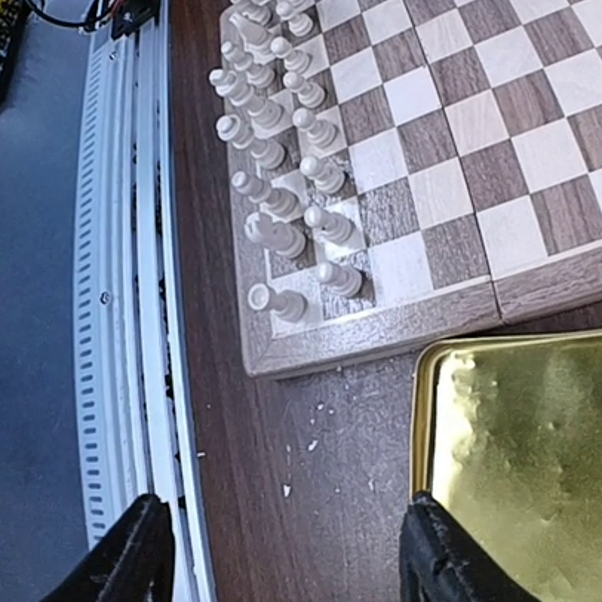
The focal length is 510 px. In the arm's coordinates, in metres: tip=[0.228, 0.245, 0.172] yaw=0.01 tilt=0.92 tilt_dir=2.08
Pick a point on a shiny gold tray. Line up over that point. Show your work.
Shiny gold tray: pixel (583, 452)
Spot straight below the gripper: (459, 457)
Error right in the image ≈ 0.060 m
Error up in the image ≈ -0.004 m
Image right, in the arm's axes = (cos(yaw), sin(yaw)) = (cos(0.01), sin(0.01)) = (1.000, 0.010)
Image up, in the arm's axes = (-sin(yaw), cos(yaw)) = (-0.010, 1.000)
Move = error right × image right + error up × image up = 0.060 × (1.000, 0.010) + (-0.004) × (-0.010, 1.000) = (0.060, -0.003) m
Goal = tip + move = (0.228, 0.245) + (0.060, -0.003) = (0.288, 0.242) m
Distance to move = √(0.060² + (-0.003)²) = 0.060 m
Lined up to begin with (within 0.02 m)? 0.060 ≥ 0.02, so no
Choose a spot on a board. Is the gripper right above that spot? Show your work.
Board: pixel (530, 104)
Spot straight below the gripper: (459, 457)
Error right in the image ≈ 0.064 m
Error up in the image ≈ 0.159 m
Image right, in the arm's axes = (cos(yaw), sin(yaw)) = (cos(0.01), sin(0.01)) = (1.000, 0.010)
Image up, in the arm's axes = (-sin(yaw), cos(yaw)) = (-0.010, 1.000)
Move = error right × image right + error up × image up = 0.064 × (1.000, 0.010) + 0.159 × (-0.010, 1.000) = (0.062, 0.160) m
Goal = tip + move = (0.228, 0.245) + (0.062, 0.160) = (0.290, 0.405) m
Distance to move = √(0.062² + 0.160²) = 0.172 m
Lined up (within 0.02 m)? 0.172 ≥ 0.02, so no
